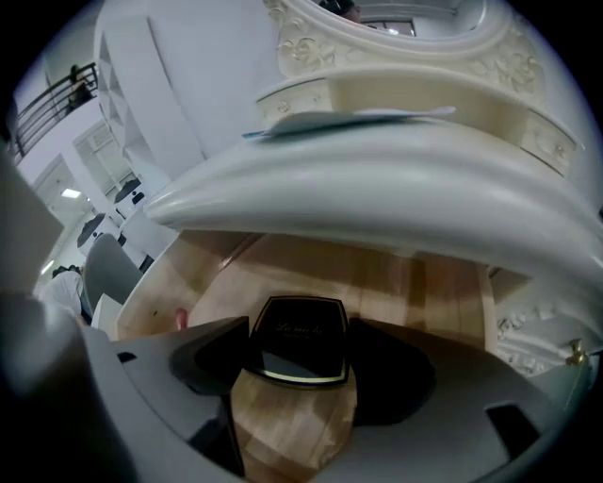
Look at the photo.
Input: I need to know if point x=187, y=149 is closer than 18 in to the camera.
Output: no
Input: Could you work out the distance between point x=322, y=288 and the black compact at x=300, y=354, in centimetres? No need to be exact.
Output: I get 8 cm.
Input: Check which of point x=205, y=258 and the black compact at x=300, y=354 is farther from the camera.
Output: That's point x=205, y=258.
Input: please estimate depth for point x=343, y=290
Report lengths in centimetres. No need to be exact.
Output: Depth: 14 cm.
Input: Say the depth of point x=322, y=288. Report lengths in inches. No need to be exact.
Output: About 6 in from the camera.
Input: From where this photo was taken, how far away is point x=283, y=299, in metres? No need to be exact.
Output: I'd say 0.12 m.
